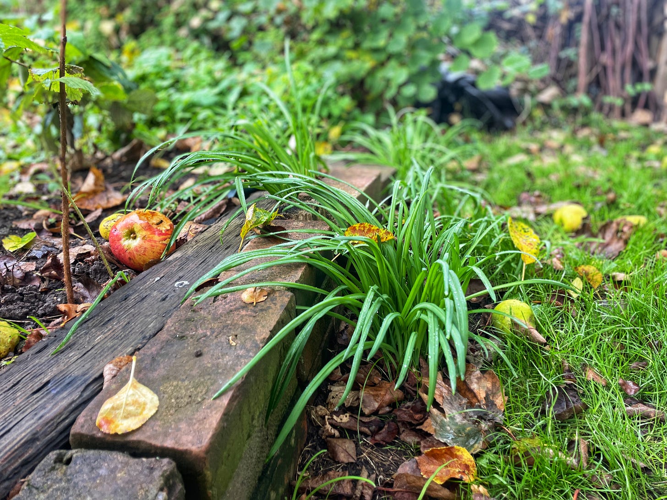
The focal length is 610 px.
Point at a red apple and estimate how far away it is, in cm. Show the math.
Position in the image: (140, 238)
Opposite edges: (114, 256), (168, 219)
Size in the image = √((168 - 114)² + (256 - 219)²) = 65 px
Actual size ≈ 6.9 cm
Distance = focal length · actual size / size in the image = 610 · 6.9 / 65 = 64.8 cm
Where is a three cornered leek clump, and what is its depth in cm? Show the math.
Position in the image: (371, 281)
Opposite edges: (187, 295), (483, 276)
Size in the image = √((483 - 187)² + (295 - 276)²) = 297 px
Actual size ≈ 28.5 cm
Distance = focal length · actual size / size in the image = 610 · 28.5 / 297 = 58.5 cm
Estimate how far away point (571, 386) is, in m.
0.59
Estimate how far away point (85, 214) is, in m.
0.83
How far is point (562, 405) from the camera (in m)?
0.56
